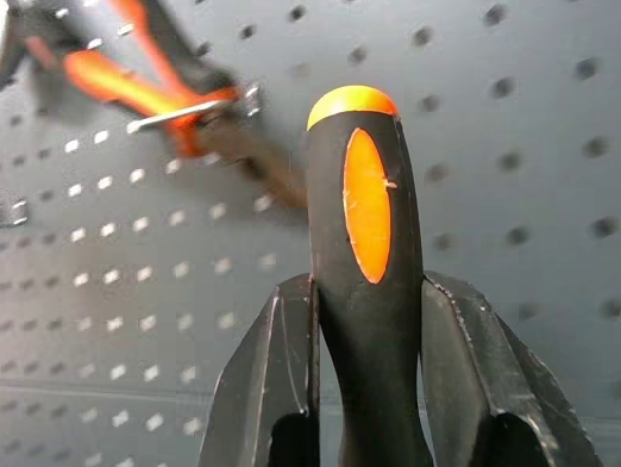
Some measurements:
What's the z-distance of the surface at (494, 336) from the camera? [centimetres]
7.3

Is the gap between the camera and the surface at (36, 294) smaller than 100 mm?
no

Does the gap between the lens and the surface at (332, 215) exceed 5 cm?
yes

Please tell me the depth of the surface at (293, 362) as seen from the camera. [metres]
0.070

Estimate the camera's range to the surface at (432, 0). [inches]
6.4

